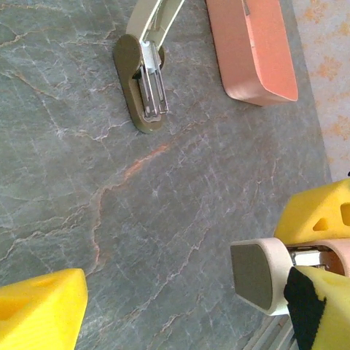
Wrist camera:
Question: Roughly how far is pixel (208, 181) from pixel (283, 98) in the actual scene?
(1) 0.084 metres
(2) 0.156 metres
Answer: 2

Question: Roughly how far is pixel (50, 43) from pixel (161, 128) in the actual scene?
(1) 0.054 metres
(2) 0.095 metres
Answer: 2

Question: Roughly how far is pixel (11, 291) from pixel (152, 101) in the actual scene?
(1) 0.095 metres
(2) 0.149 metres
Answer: 2

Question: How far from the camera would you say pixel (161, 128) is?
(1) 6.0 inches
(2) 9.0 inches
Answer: 2

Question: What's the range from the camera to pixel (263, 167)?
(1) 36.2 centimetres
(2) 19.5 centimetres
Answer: 1

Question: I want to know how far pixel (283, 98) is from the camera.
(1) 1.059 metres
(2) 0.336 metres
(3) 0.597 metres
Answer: 2

